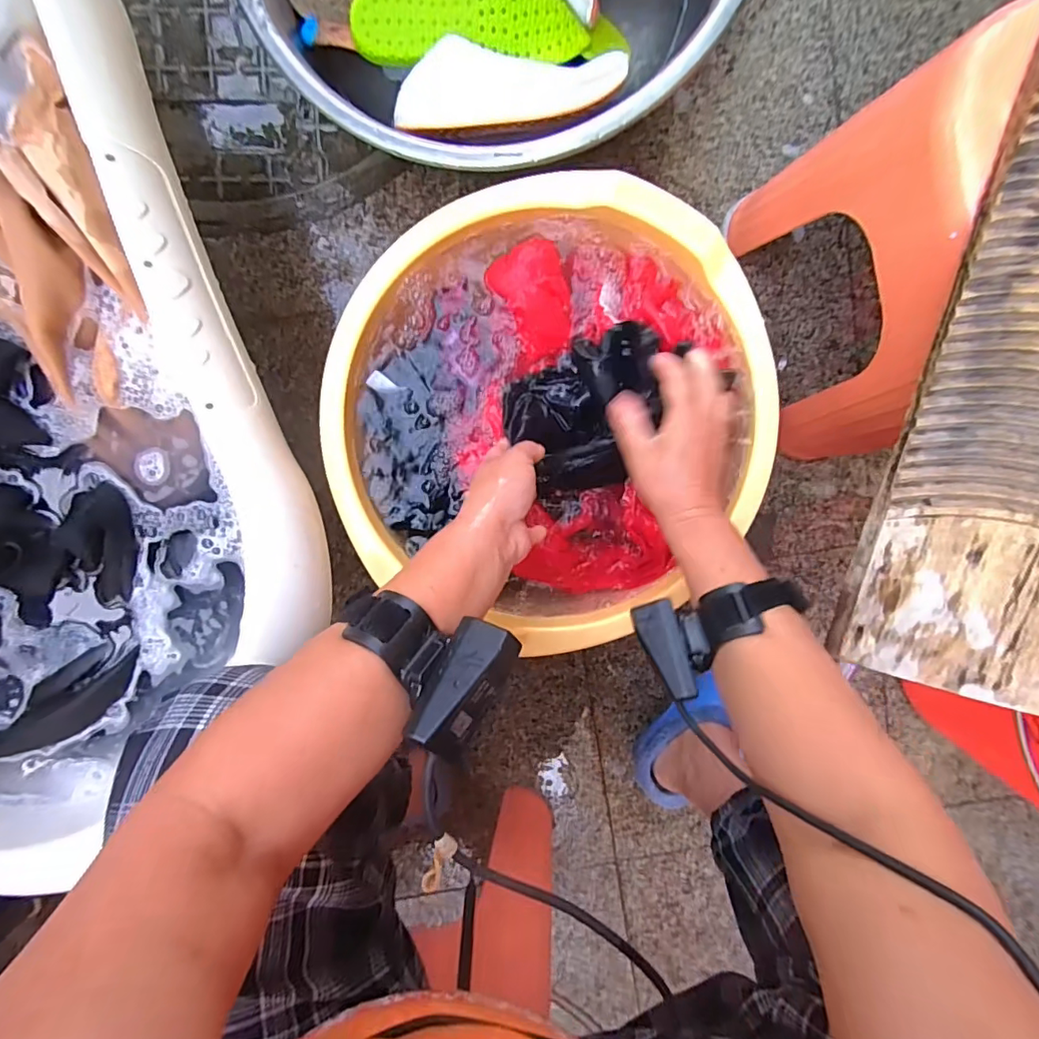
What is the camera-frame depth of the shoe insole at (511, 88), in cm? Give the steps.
Opposite edges: (402, 82), (624, 82)
Real span parallel to the image plane ≈ 22.5 cm
Span in pixels = 624 - 402 = 222 px
Focal length ≈ 510 px
Depth = focal length · real span / span in pixels = 510 · 22.5 / 222 = 51.7 cm
